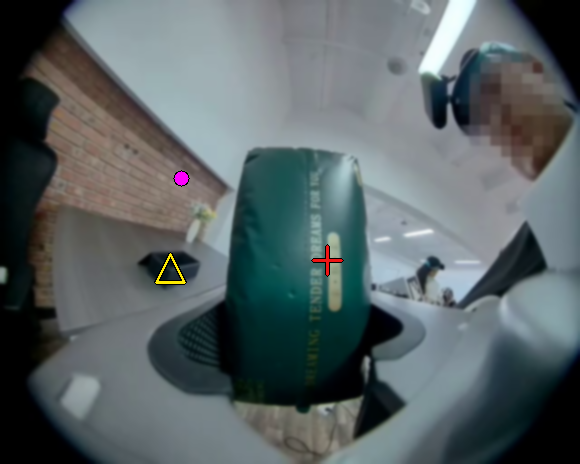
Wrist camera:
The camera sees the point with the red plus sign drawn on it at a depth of 8.0 cm.
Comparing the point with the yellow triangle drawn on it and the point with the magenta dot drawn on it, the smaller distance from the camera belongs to the point with the yellow triangle drawn on it.
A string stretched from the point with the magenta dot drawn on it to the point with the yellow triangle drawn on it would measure 91.2 cm.
